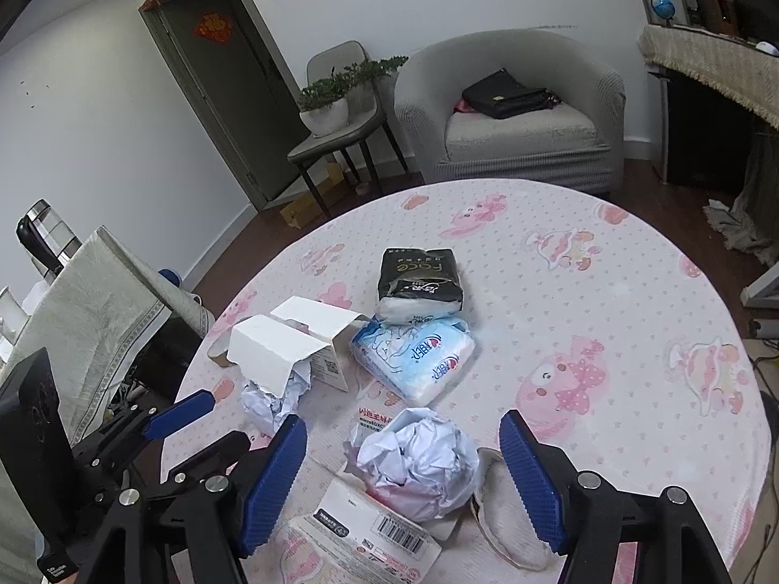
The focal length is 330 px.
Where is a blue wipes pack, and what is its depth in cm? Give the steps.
Location: (416, 360)
Edge pixels: (383, 383), (438, 319)
Apparent span = √((438 - 383)² + (383 - 319)²) = 84 px
Actual span ≈ 5.1 cm
Depth = focal length · actual span / apparent span = 330 · 5.1 / 84 = 20.0 cm
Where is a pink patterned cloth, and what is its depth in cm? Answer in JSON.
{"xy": [612, 345], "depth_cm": 16.8}
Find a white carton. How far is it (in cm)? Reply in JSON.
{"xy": [264, 347], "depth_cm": 19.1}
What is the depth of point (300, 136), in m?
2.414
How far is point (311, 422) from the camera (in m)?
0.211
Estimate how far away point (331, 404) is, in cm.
21.5
